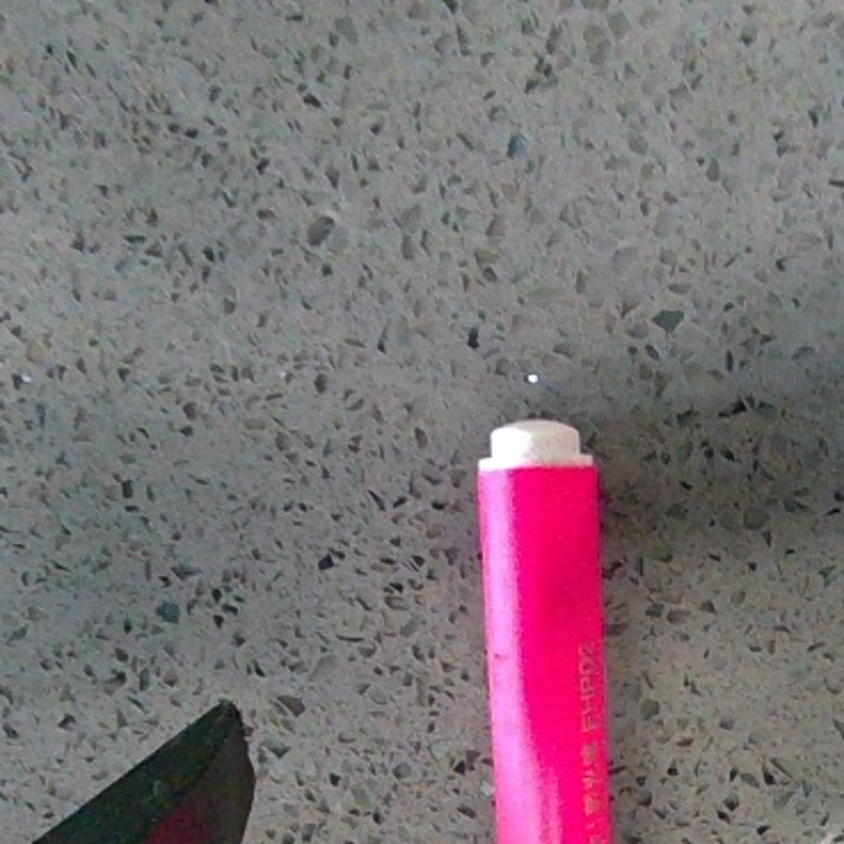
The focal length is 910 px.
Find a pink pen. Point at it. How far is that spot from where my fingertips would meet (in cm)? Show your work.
Where the fingertips would meet: pixel (603, 737), depth: about 10.0 cm
Pink pen: pixel (538, 476), depth: about 11.4 cm
Ahead = object depth - fingertip depth = 11.4 - 10.0 = 1.4 cm
Right of the fingertips: about -0.7 cm
Down from the fingertips: about -2.9 cm
Straight-line distance = sqrt(ahead^2 + right^2 + down^2) = sqrt(1.4^2 + (-0.7)^2 + (-2.9)^2) = 3.3 cm
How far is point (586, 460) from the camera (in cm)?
11.7
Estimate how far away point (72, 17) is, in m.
0.133
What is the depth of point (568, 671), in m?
0.115
